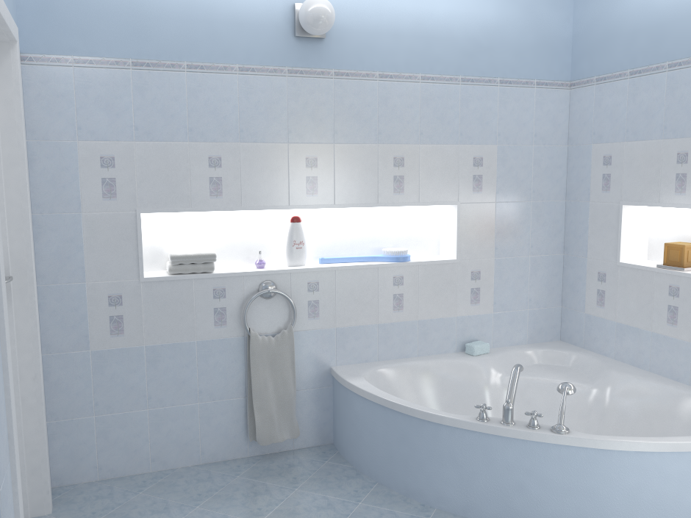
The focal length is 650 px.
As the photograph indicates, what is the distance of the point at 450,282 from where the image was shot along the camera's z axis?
3.81m

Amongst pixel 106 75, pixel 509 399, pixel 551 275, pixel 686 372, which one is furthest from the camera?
pixel 551 275

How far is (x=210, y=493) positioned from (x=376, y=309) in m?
1.30

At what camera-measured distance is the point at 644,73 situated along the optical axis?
3422 millimetres

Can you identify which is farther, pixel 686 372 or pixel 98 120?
pixel 686 372

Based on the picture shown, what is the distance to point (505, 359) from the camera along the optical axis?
3842 millimetres

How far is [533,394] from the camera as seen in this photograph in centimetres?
366

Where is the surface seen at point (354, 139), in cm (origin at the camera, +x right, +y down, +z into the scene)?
(5, -64, 350)

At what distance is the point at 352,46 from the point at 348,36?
0.06m

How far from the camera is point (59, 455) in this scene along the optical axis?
3147 mm

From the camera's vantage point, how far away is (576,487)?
8.73 feet

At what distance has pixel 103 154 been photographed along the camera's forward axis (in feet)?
10.0

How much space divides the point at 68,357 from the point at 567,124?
122 inches

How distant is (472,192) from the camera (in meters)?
3.79

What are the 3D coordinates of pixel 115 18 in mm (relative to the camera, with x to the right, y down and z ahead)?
(-1063, -1116, 3016)

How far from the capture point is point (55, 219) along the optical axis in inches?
119

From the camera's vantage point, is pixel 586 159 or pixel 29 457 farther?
pixel 586 159

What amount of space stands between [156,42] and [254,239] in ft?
3.64

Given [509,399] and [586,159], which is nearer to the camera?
[509,399]

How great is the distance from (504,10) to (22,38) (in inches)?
99.5

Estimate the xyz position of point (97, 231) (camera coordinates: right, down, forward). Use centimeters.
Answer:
(-118, -13, 309)

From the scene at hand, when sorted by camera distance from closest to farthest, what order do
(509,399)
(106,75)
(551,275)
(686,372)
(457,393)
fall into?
(509,399) < (106,75) < (686,372) < (457,393) < (551,275)

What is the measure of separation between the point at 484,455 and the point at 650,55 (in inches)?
86.8
